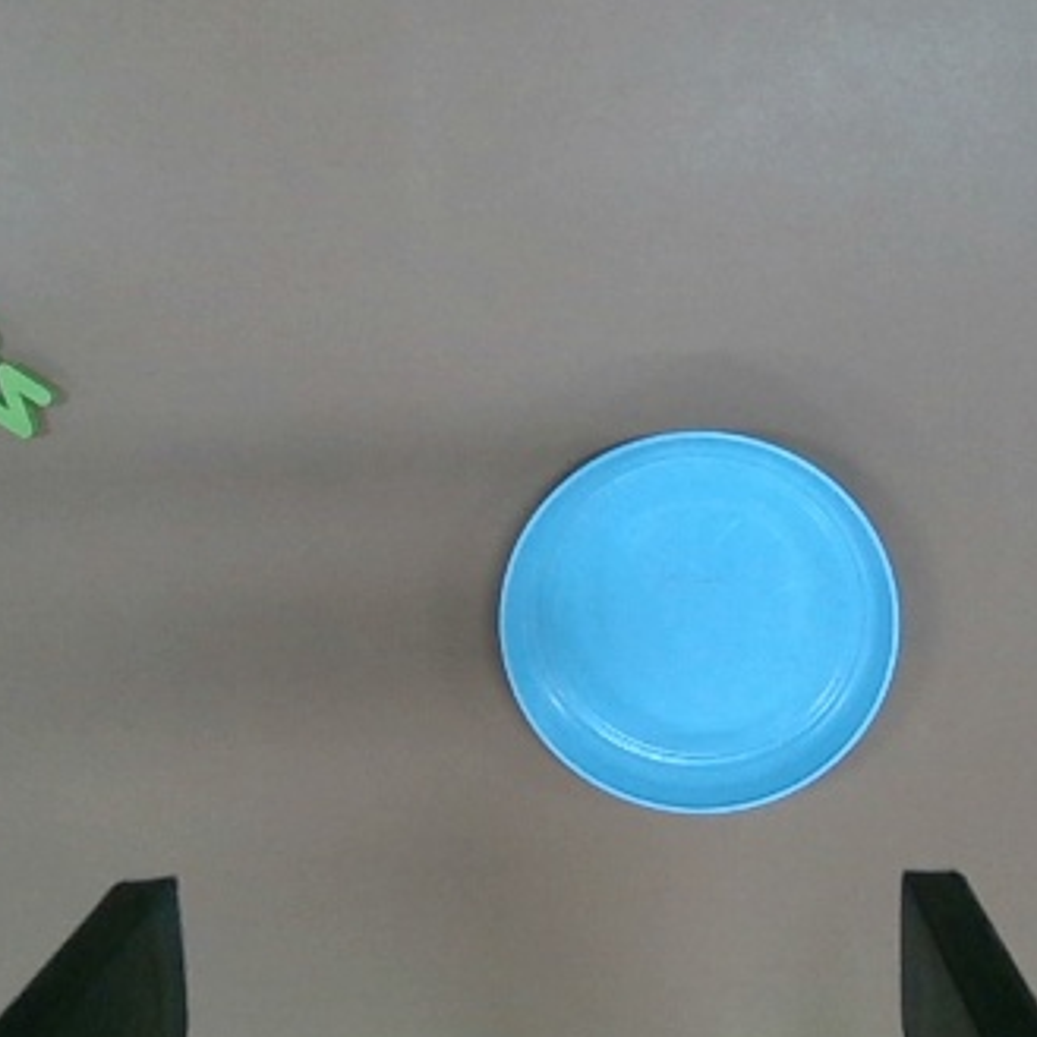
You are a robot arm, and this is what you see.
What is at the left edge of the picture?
It is a small green zigzag-shaped object, partly cut off by the edge.
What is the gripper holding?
The gripper isn't holding anything.
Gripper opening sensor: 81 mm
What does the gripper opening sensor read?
The gripper opening sensor reads 81 mm.
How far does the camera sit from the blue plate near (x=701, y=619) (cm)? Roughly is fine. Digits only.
63
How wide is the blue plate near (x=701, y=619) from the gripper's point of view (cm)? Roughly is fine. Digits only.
20
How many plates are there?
Just one.
